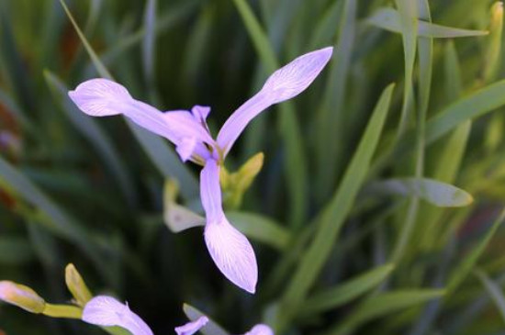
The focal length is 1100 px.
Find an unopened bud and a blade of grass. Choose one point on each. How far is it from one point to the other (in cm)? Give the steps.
Unopened bud: pixel (77, 285), depth: about 31.0 cm
Blade of grass: pixel (334, 215), depth: about 35.1 cm
Offset in the image plane: about 7.8 cm
Depth offset = 35.1 - 31.0 = 4.1 cm
Straight-line distance = sqrt(offset in the image plane^2 + depth offset^2) = sqrt(7.8^2 + 4.1^2) = 8.8 cm
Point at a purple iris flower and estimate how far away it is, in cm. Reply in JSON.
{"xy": [208, 148], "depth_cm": 30.3}
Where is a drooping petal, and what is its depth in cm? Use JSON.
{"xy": [144, 115], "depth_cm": 29.0}
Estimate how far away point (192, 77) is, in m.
0.452
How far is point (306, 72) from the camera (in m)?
0.287
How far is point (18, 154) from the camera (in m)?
0.444
